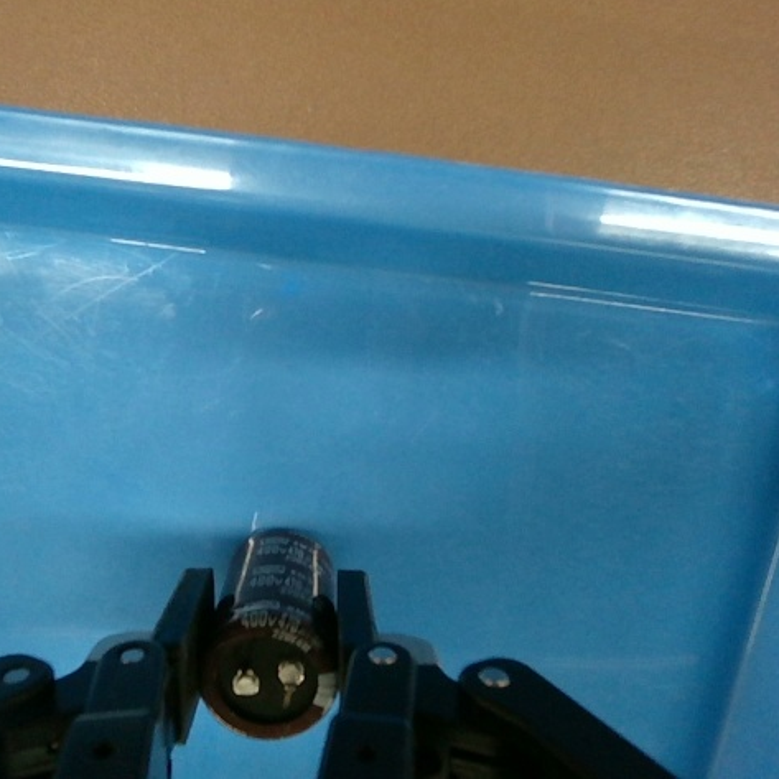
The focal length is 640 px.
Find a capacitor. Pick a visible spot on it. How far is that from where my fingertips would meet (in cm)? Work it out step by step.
Where the fingertips would meet: pixel (273, 632), depth ≈ 16.4 cm
Capacitor: pixel (272, 636), depth ≈ 13.0 cm
Forward = object depth - fingertip depth = 13.0 - 16.4 = -3.4 cm
Right of the fingertips ≈ 0.2 cm
Down from the fingertips ≈ -1.2 cm
Distance = √(forward² + right² + down²) = √((-3.4)² + 0.2² + (-1.2)²) = 3.6 cm
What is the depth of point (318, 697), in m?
0.133
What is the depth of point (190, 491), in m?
0.176
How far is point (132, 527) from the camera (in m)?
0.178
